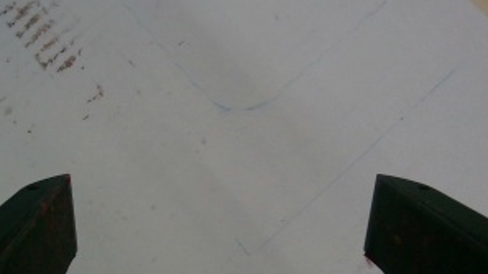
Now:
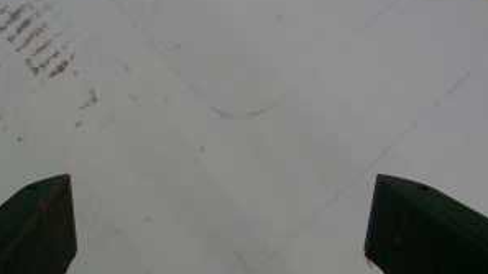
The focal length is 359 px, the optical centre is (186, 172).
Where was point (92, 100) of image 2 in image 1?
[99, 94]
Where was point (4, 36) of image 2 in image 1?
[12, 32]
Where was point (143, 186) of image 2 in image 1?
[148, 175]
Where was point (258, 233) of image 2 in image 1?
[256, 220]
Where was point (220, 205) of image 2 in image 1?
[221, 194]
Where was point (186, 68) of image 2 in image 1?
[188, 64]
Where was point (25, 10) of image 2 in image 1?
[33, 7]
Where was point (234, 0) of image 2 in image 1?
[233, 0]
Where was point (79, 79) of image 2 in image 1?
[86, 74]
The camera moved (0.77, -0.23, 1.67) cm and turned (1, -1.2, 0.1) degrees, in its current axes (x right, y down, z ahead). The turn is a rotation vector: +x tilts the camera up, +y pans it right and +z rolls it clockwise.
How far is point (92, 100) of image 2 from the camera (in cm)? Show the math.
In image 1: (99, 94)
Lens distortion: small
Without the rotation = (99, 94) rotated by (-1, 1.2, -0.1) degrees = (107, 101)
Disparity in x = 107 - 92 = 15 px
Pixels from centre = 107 - 186 = -79 px
Depth = (focal length * move right - pixels from centre * move ahead) / disparity = (359 * 0.77 - (-79) * 1.67) / 15 = (276.43 - (-131.93)) / 15 = 408.36 / 15 = 27.2 cm
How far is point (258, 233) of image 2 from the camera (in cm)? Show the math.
In image 1: (256, 220)
Lens distortion: small
Without the rotation = (256, 220) rotated by (-1, 1.2, -0.1) degrees = (264, 226)
Disparity in y = 226 - 233 = -7 px, too small to triangulate
Depth ≈ 25.5 cm
